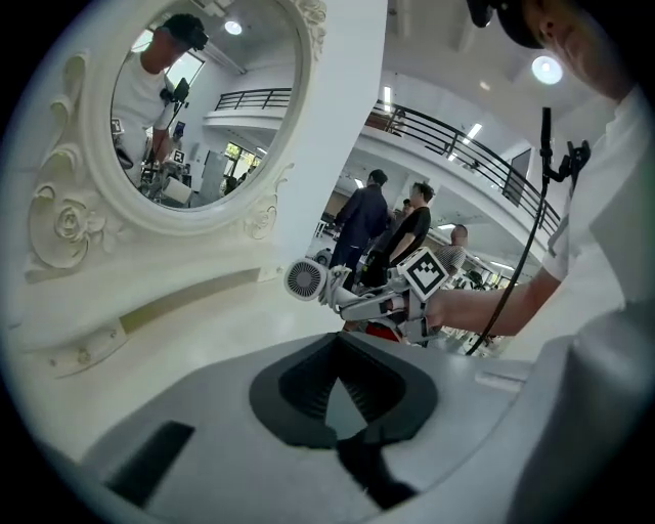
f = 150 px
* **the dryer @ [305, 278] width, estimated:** 7 cm.
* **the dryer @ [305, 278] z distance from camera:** 27 cm.
